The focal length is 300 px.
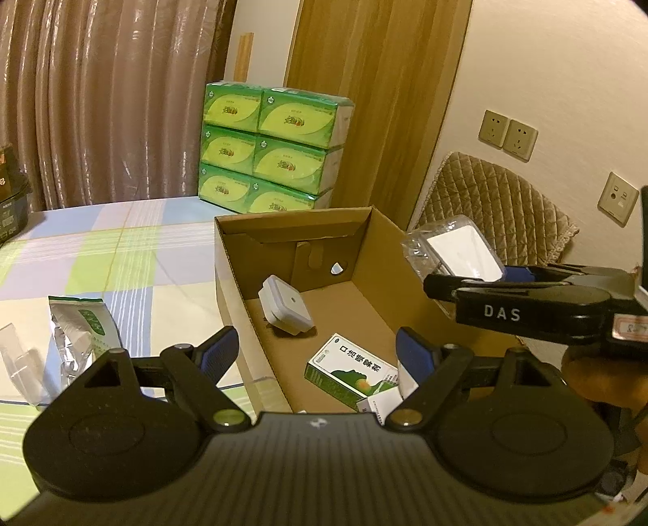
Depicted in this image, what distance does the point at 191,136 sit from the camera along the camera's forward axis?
1233mm

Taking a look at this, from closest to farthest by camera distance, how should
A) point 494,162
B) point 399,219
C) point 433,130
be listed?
point 494,162
point 433,130
point 399,219

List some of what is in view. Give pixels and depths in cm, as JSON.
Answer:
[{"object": "green-and-white medicine box", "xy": [348, 370], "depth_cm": 29.2}, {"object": "open cardboard box", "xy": [243, 263], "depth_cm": 35.1}, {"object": "silver-green foil pouch", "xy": [81, 328], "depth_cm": 23.3}]

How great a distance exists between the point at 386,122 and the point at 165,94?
990 millimetres

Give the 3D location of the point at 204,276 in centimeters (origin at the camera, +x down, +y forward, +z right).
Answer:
(2.5, 41.4, -16.4)

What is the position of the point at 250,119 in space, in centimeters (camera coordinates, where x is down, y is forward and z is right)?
(-24.0, 47.4, -11.7)

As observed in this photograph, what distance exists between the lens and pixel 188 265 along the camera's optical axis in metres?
0.426

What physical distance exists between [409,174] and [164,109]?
1070 millimetres

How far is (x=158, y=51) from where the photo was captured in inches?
36.66

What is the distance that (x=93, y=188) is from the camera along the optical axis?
1122mm

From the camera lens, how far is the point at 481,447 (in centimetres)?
4.5

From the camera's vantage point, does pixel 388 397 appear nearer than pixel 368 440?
No

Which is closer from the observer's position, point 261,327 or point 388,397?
point 388,397

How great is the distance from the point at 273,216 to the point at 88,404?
0.291 m

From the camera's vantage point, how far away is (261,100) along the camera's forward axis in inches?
17.80

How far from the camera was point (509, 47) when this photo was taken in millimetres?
524

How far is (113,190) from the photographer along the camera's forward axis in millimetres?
1215

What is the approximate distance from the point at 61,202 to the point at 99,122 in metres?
0.420
